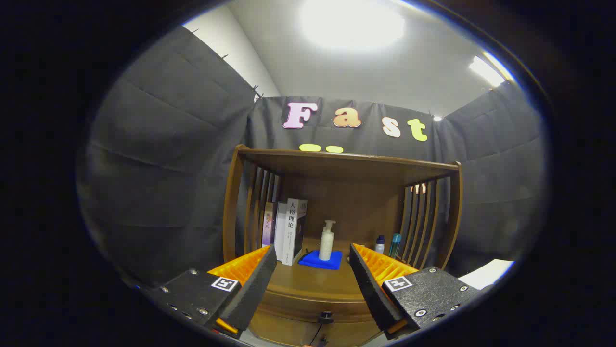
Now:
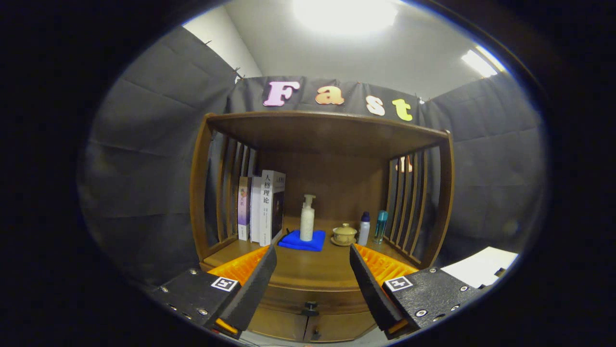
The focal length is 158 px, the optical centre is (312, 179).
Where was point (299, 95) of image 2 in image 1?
[317, 117]
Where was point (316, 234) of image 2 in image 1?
[334, 254]
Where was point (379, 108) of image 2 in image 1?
[395, 130]
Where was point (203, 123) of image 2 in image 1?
[235, 154]
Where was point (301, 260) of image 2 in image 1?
[319, 276]
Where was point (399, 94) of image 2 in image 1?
[413, 113]
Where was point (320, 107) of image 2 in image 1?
[338, 130]
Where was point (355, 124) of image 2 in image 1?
[374, 162]
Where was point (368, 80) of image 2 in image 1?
[384, 100]
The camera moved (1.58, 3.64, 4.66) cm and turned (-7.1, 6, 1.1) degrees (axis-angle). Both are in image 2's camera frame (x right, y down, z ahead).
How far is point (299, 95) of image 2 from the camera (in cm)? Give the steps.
Match in image 1: (317, 117)
Lens distortion: too large to triangulate
Estimated depth ≈ 107.9 cm
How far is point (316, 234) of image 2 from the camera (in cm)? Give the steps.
Match in image 1: (334, 254)
Lens distortion: too large to triangulate
Estimated depth ≈ 51.8 cm
